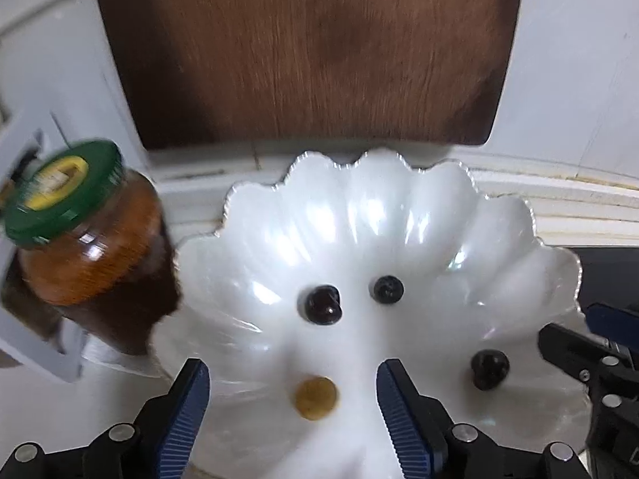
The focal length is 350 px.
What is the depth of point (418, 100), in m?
0.204
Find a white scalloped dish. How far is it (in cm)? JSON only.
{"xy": [371, 243], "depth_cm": 27.9}
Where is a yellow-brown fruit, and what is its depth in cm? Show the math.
Position in the image: (316, 397)
Opposite edges: (299, 413), (332, 381)
Size in the image = √((332 - 299)² + (413 - 381)²) = 46 px
True size ≈ 2.9 cm
Distance = focal length × true size / size in the image = 350 × 2.9 / 46 = 22.1 cm
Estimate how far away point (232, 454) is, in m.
0.163
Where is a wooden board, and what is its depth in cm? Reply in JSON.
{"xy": [308, 16], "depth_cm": 16.3}
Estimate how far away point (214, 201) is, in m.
0.309
